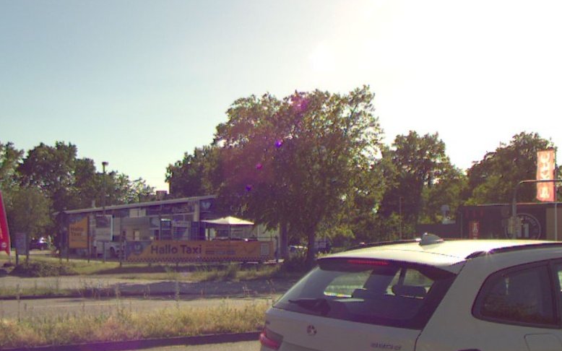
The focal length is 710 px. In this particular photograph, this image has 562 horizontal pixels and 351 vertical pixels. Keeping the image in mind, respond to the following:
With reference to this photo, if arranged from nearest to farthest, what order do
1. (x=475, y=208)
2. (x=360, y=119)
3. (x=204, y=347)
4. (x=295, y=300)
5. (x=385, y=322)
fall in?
(x=385, y=322) < (x=295, y=300) < (x=204, y=347) < (x=360, y=119) < (x=475, y=208)

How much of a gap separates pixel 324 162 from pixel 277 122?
2769mm

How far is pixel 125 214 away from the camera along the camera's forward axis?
179ft

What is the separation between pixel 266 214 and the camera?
3177cm

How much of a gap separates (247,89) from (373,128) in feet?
22.3

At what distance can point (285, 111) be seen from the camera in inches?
1336

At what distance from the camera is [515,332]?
143 inches

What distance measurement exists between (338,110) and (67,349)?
89.8ft

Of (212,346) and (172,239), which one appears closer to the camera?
(212,346)

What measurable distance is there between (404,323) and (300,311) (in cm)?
66

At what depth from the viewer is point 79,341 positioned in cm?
863

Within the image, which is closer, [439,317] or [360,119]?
[439,317]

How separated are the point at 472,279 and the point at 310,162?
106ft

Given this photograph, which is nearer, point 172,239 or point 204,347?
point 204,347

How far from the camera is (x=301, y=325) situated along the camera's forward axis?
3.91 meters

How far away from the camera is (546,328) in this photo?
379 centimetres

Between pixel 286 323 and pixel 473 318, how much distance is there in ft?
3.33

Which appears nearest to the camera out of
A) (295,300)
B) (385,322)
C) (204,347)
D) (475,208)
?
(385,322)

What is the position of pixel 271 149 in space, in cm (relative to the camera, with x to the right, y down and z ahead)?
(-47, -113, 3279)

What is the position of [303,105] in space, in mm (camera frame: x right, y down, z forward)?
(985, -3047, 32796)

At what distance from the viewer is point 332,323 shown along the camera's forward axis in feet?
12.0

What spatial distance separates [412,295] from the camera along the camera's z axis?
3.65 meters

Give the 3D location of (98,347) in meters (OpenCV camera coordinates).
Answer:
(-2.29, 2.06, 8.65)
